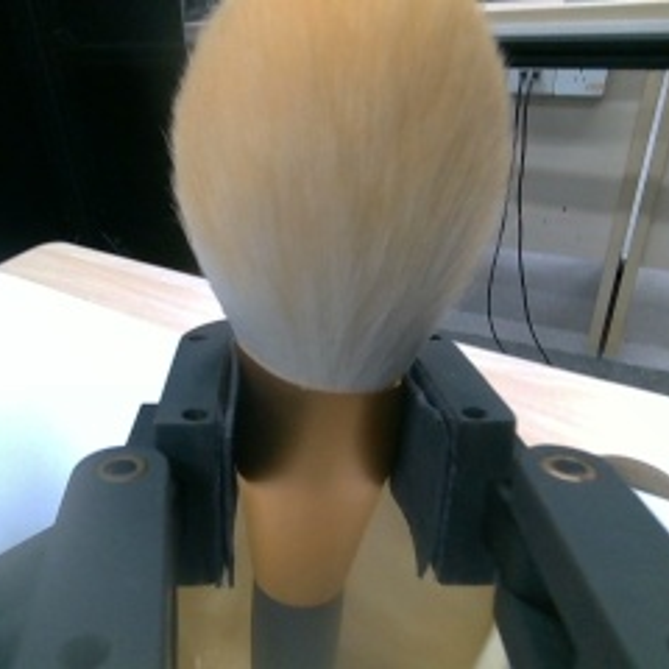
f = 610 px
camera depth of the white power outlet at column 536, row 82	1.152 meters
